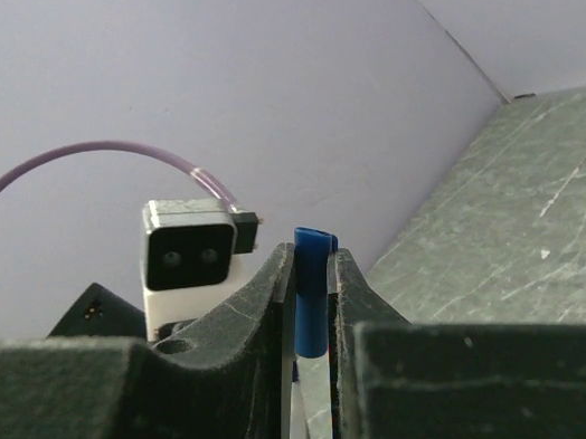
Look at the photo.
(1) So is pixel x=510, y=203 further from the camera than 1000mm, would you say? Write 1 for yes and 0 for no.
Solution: 0
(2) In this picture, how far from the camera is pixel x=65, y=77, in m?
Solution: Around 0.704m.
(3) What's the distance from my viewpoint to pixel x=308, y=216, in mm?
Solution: Around 807mm.
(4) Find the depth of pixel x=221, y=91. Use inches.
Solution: Around 29.7in.
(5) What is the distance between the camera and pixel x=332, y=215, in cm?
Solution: Around 81.6cm.
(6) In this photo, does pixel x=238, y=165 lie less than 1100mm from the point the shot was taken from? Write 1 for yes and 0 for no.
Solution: 1
